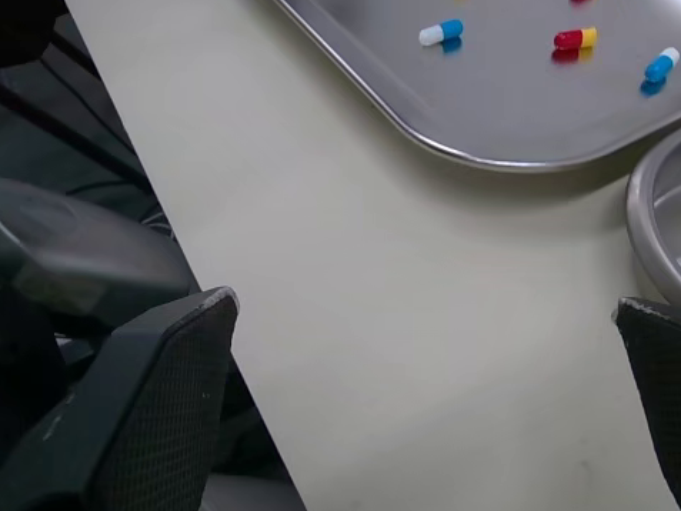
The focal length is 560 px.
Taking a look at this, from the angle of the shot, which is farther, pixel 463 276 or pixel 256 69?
pixel 256 69

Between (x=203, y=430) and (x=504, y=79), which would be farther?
(x=504, y=79)

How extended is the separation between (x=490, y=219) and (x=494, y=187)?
0.047ft

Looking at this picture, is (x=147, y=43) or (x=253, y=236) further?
(x=147, y=43)

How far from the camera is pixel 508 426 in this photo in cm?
13.4

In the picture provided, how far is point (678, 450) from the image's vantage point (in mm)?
78

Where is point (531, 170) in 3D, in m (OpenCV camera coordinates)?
(0.055, -0.025, 0.159)

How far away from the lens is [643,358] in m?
0.091

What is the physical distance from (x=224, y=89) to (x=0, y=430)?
185 mm

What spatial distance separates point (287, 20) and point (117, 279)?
229mm

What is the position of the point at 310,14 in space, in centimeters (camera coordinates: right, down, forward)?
(-1.2, -9.6, 22.7)

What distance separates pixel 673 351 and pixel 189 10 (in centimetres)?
28.8

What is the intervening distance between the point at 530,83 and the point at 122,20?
0.210m

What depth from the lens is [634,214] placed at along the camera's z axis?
0.464 ft

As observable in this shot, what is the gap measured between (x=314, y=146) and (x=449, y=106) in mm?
55

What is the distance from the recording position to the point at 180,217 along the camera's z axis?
0.203 meters

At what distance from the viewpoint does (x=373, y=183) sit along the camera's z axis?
19.7 cm

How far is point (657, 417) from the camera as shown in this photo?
0.085 metres

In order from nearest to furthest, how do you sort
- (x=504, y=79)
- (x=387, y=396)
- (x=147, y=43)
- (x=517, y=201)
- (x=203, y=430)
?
(x=203, y=430) < (x=387, y=396) < (x=517, y=201) < (x=504, y=79) < (x=147, y=43)

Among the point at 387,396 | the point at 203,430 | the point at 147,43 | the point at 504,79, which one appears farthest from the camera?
the point at 147,43

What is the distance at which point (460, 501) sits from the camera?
0.414 ft

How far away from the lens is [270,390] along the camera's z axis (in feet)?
0.501

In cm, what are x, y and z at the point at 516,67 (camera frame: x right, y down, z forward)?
(7.3, -7.9, 23.0)
